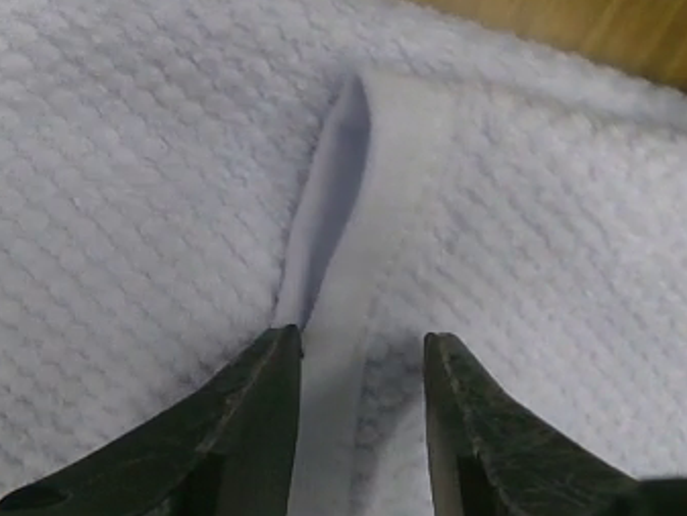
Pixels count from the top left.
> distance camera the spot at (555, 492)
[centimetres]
Depth: 7 cm.
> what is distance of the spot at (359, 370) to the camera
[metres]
Roughly 0.15 m from the viewpoint.
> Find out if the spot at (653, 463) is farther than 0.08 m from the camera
yes
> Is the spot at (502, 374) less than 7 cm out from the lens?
no
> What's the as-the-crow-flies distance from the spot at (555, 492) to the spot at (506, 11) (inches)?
Around 4 in.
